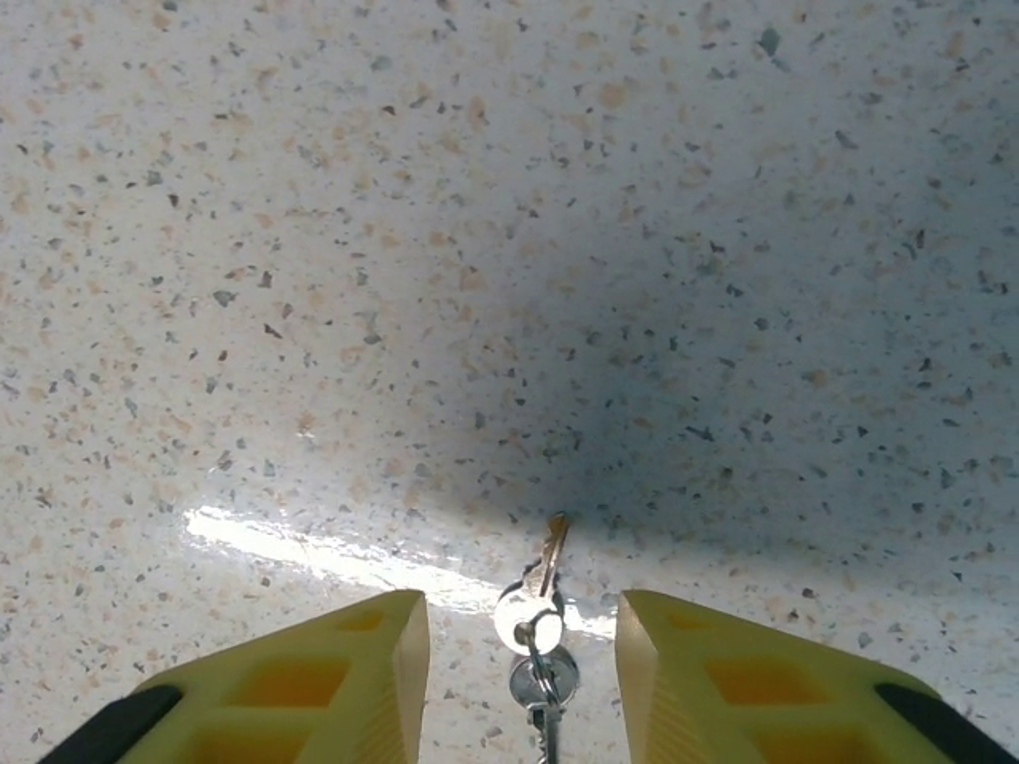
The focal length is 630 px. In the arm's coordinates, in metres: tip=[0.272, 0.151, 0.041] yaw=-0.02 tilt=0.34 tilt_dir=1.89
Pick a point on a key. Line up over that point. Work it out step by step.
Key: at (543, 597)
Going straight down, the gripper lands at: (538, 539)
Offset right in the picture ≈ 0.000 m
Offset up in the picture ≈ -0.012 m
Picture right, in the arm's axes = (cos(yaw), sin(yaw)) = (cos(-0.02), sin(-0.02)) = (1.000, -0.020)
Picture up, in the arm's axes = (-sin(yaw), cos(yaw)) = (0.020, 1.000)
Move = offset right · picture right + offset up · picture up = 0.000 · (1.000, -0.020) + (-0.012) · (0.020, 1.000) = (0.000, -0.012) m
New position = tip + move = (0.272, 0.151) + (0.000, -0.012) = (0.272, 0.139) m
Length of the move = √(0.000² + (-0.012)²) = 0.012 m
Lined up before the move (within 0.02 m)? 0.012 < 0.02, so yes
